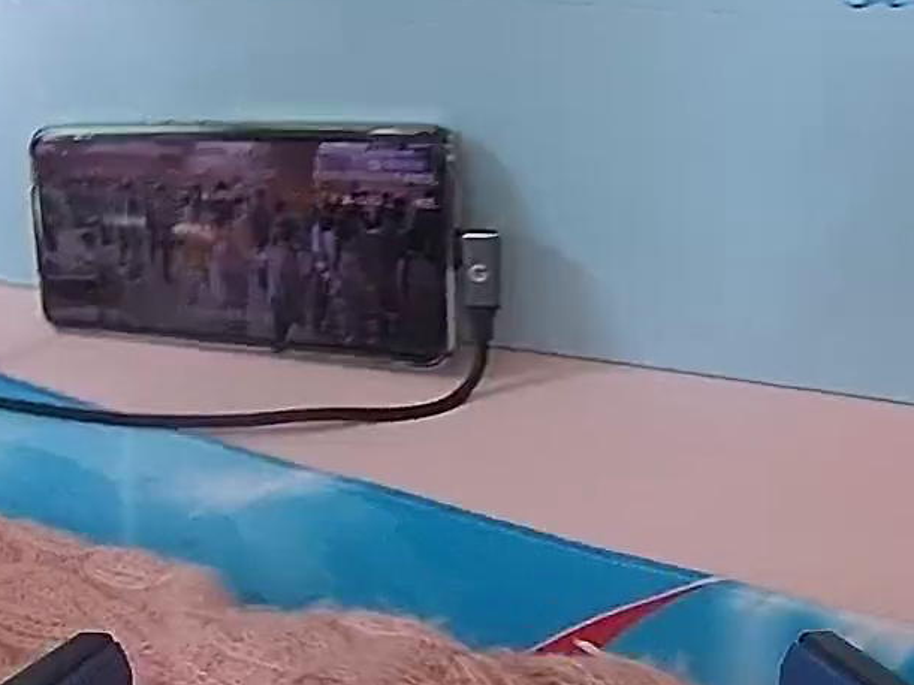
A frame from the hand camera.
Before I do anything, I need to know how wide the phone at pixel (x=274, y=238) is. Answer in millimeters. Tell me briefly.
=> Around 72 mm, I'd say.
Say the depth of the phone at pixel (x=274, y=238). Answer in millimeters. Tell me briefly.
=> Looks like 352 mm.
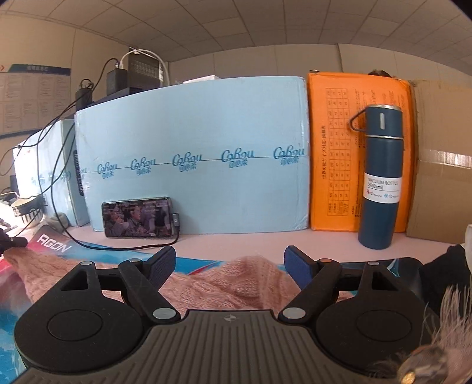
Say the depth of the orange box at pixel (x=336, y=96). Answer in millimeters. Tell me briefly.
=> Looks like 311 mm.
